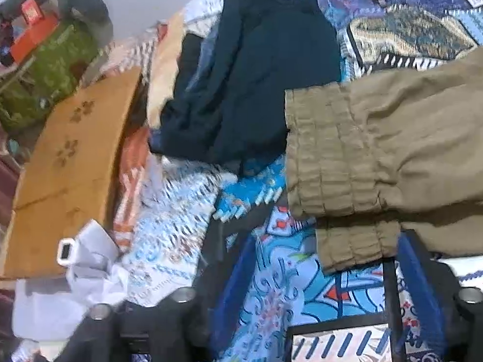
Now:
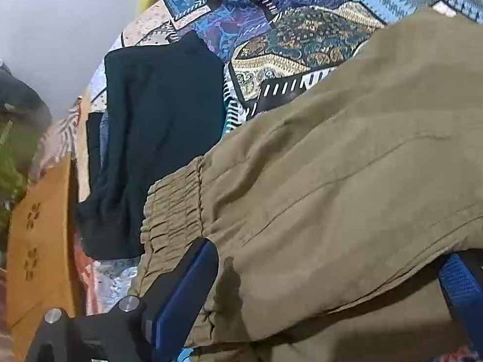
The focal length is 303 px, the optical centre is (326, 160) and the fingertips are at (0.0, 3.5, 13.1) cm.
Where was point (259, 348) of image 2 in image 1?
[404, 222]
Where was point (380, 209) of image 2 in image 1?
out of view
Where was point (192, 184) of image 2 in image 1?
[336, 97]
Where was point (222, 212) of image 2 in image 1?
[372, 121]
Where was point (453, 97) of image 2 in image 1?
out of view
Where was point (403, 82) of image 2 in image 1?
out of view
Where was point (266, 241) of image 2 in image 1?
[436, 141]
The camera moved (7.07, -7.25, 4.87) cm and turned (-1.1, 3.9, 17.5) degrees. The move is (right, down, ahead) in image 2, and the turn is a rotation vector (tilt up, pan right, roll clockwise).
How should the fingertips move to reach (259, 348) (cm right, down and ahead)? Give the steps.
In image 1: (404, 222)
Lens distortion: too large to triangulate
Estimated depth ≈ 12.1 cm
Right of the camera ≈ -3.2 cm
Down from the camera ≈ 9.0 cm
Offset = (right, down, depth) - fingertips = (-3.2, 9.0, 12.1) - (0.0, 3.5, 13.1) = (-3.2, 5.5, -1.0) cm
Would the fingertips close on that exact spot? no
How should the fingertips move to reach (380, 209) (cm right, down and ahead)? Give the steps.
In image 1: out of view, so can't triangulate
Estimated depth ≈ 11.9 cm
Right of the camera = (x - centre x) × depth / focal length = (380 - 326) × 11.9 / 303 = 2.1 cm
Down from the camera = (y - centre y) × depth / focal length = (209 - 160) × 11.9 / 303 = 1.9 cm
Offset = (right, down, depth) - fingertips = (2.1, 1.9, 11.9) - (0.0, 3.5, 13.1) = (2.1, -1.6, -1.2) cm
Would the fingertips close on that exact spot? maybe
